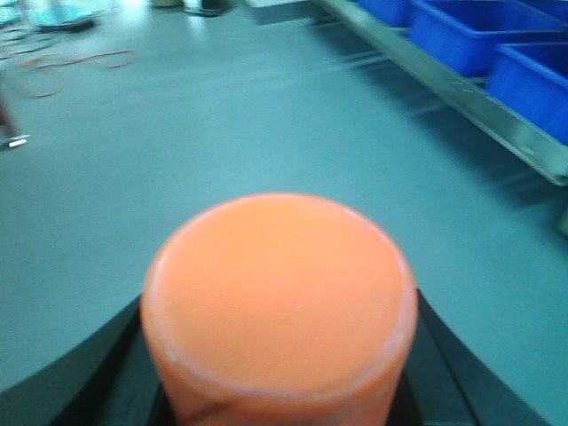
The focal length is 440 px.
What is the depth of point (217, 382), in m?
0.07
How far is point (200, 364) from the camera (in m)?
0.07
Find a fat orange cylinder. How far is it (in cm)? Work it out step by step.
Position in the image: (280, 294)
Opposite edges: (141, 309), (417, 309)
Size in the image = 417 − 141 = 276 px
True size ≈ 4.9 cm
Distance from the camera = focal length × true size ÷ size in the image = 440 × 4.9 ÷ 276 = 7.8 cm
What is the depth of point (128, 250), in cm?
138.2
